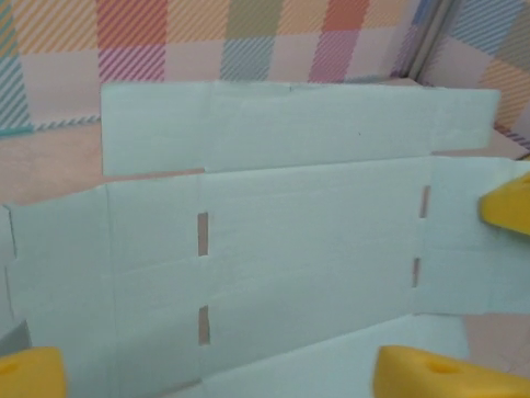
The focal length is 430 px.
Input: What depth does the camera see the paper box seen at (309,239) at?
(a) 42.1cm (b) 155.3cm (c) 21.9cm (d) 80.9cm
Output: (c) 21.9cm
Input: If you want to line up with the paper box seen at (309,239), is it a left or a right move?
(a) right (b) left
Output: (a) right
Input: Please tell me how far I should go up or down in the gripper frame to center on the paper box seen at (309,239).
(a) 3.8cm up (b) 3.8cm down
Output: (b) 3.8cm down
